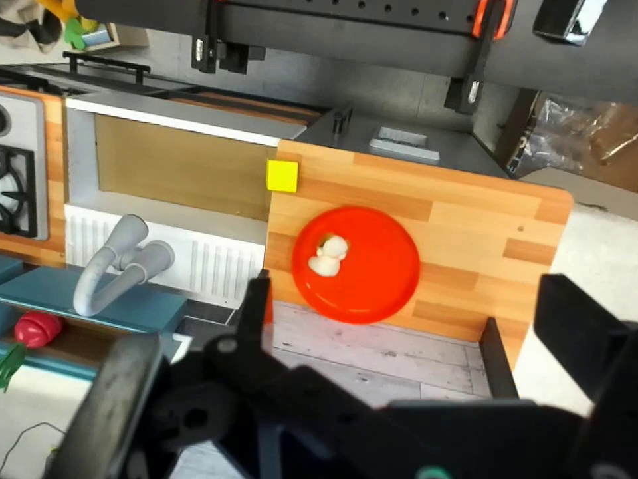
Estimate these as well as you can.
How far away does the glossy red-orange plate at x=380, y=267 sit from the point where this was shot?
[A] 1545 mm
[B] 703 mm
[B] 703 mm
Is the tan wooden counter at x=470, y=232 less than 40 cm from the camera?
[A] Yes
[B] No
[B] No
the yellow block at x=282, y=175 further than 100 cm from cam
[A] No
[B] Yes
[A] No
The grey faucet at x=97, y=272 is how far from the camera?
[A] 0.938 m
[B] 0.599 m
[B] 0.599 m
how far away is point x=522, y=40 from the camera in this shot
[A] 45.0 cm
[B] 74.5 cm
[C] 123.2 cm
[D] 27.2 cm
[A] 45.0 cm
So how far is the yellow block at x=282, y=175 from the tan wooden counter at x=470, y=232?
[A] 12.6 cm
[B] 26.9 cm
[B] 26.9 cm
